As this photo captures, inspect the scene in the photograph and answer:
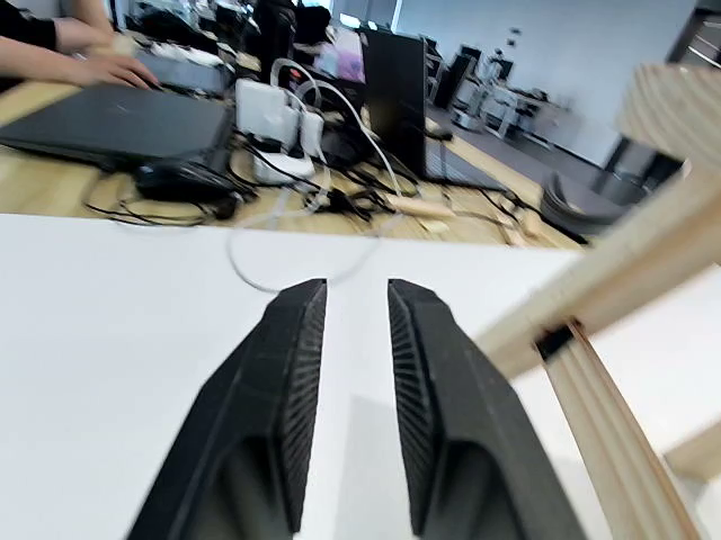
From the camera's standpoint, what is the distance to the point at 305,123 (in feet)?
1.90

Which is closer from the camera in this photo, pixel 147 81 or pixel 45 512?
pixel 45 512

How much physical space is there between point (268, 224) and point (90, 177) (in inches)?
8.66

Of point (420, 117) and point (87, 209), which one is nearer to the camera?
point (87, 209)

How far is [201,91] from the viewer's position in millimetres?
841

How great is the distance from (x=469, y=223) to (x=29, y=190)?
0.61m

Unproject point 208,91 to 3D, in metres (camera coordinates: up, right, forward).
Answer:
(0.465, -0.372, 0.854)

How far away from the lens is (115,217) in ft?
1.20

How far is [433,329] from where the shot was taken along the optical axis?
0.07m

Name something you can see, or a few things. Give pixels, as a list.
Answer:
- crossbar (608, 276)

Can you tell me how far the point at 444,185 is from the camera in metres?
0.75

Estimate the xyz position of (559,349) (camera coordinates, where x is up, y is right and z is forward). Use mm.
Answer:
(-36, 103, 175)

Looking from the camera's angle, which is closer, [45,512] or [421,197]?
[45,512]

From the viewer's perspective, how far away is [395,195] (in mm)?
621

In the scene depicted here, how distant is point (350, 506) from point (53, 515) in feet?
0.49

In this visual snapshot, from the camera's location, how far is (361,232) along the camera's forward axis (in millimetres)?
480

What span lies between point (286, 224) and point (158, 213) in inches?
5.71

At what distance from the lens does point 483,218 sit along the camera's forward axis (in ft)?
2.12
